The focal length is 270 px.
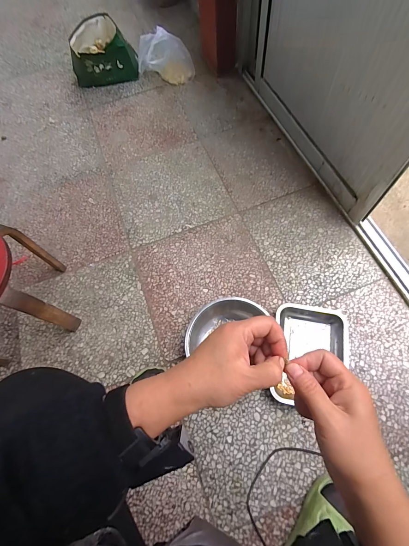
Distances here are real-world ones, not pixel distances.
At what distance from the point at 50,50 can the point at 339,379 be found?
2153 millimetres

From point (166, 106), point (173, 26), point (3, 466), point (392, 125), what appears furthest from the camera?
point (173, 26)

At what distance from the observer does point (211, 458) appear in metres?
0.678

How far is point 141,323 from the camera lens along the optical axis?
82.6 centimetres

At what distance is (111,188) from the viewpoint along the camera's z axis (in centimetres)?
106.5

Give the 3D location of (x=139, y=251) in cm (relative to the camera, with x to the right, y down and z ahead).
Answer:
(-22.6, -7.6, 93.6)

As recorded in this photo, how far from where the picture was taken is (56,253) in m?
0.946

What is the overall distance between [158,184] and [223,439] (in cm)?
87.6

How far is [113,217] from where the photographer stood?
1.003 meters

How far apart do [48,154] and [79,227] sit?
454mm

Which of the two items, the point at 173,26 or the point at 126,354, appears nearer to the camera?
the point at 126,354

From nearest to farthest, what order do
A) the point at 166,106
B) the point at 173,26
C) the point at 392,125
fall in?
the point at 392,125, the point at 166,106, the point at 173,26

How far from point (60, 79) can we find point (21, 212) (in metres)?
0.877

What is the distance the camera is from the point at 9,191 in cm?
109.1

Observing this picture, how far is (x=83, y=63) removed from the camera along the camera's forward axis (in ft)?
4.070

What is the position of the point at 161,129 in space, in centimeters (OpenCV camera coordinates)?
(-19.0, -63.1, 119.3)

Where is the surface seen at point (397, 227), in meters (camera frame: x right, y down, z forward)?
(0.748, -0.176, 1.052)

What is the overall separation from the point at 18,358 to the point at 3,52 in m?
1.870

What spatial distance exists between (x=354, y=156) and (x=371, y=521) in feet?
2.792

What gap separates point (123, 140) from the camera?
118.4cm

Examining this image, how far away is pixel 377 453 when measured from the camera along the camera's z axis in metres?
0.221

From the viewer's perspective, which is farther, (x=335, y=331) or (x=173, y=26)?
(x=173, y=26)

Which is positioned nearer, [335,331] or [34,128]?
[335,331]
